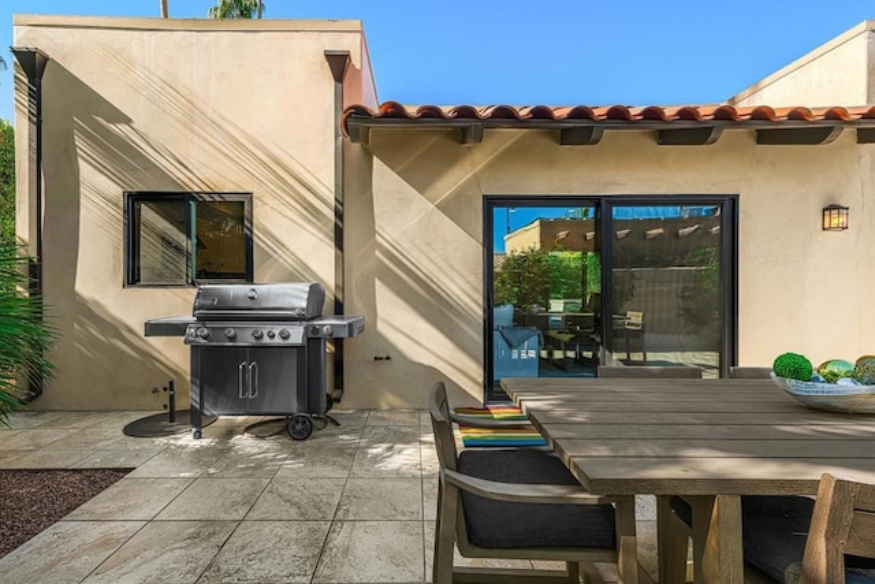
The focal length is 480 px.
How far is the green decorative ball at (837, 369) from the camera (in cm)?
193.8
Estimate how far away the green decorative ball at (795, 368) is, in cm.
190.0
